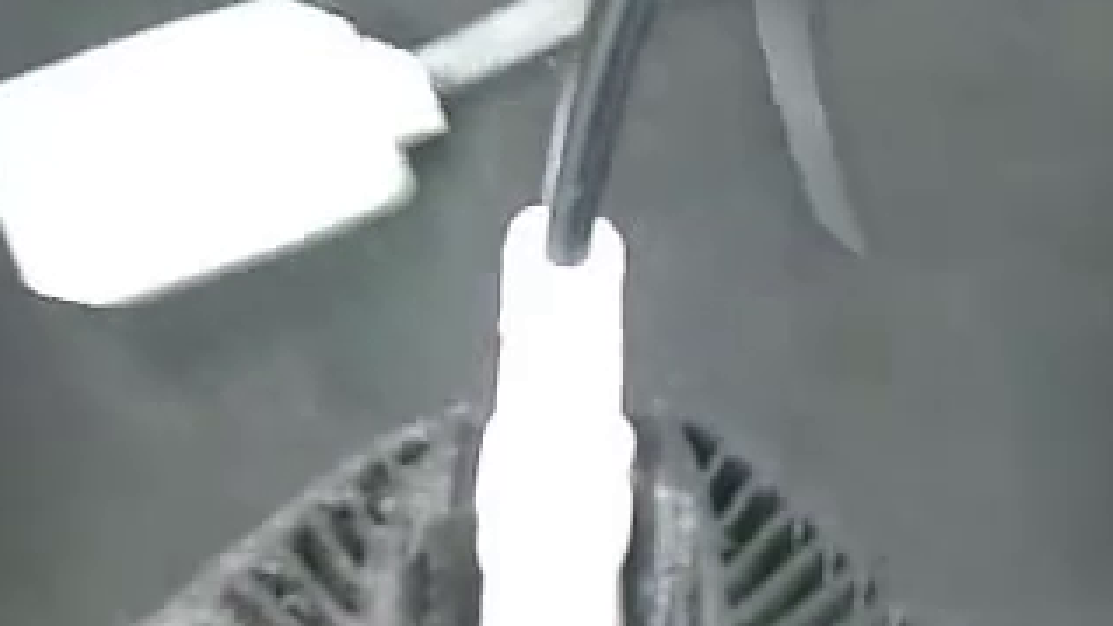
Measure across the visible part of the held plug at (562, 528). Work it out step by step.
Real span ≈ 1.4 cm
Opposite edges: (475, 519), (652, 538)
Apparent span = √((652 - 475)² + (538 - 519)²) = 178 px
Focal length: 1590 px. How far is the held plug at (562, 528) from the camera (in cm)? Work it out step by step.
Distance = focal length × real span / apparent span = 1590 × 1.4 / 178 = 12.5 cm
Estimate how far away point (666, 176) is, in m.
0.235
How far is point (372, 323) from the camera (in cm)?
23.7
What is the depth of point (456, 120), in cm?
23.6
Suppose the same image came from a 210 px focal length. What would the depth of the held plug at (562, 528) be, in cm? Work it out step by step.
Distance = focal length × real span / apparent span = 210 × 1.4 / 178 = 1.7 cm
